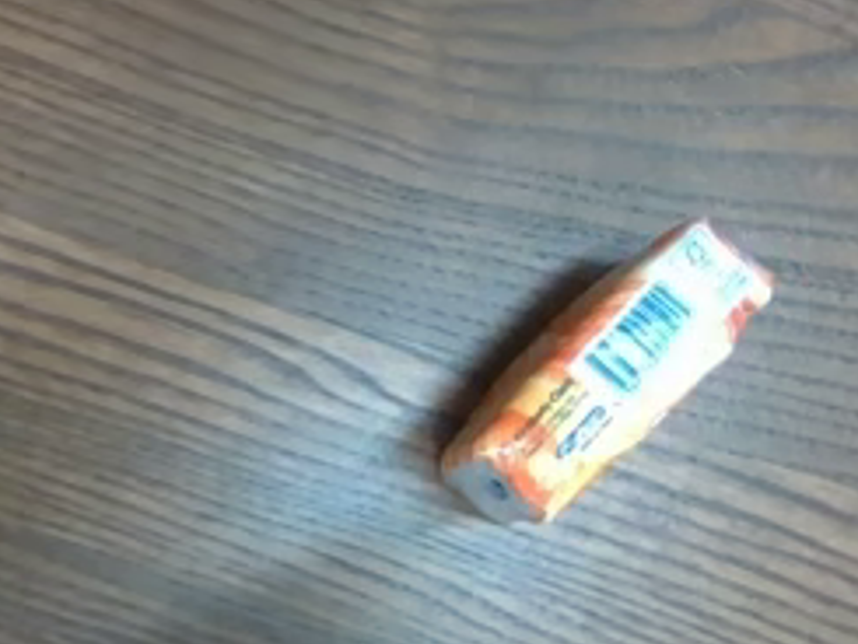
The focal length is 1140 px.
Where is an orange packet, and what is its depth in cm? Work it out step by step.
Position in the image: (635, 341)
Opposite edges: (469, 500), (734, 250)
Size in the image = sqrt((734 - 469)**2 + (500 - 250)**2) = 364 px
True size ~ 8.1 cm
Distance from the camera = focal length * true size / size in the image = 1140 * 8.1 / 364 = 25.4 cm
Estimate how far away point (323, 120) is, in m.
0.293
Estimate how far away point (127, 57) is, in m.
0.288
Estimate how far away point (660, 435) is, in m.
0.299
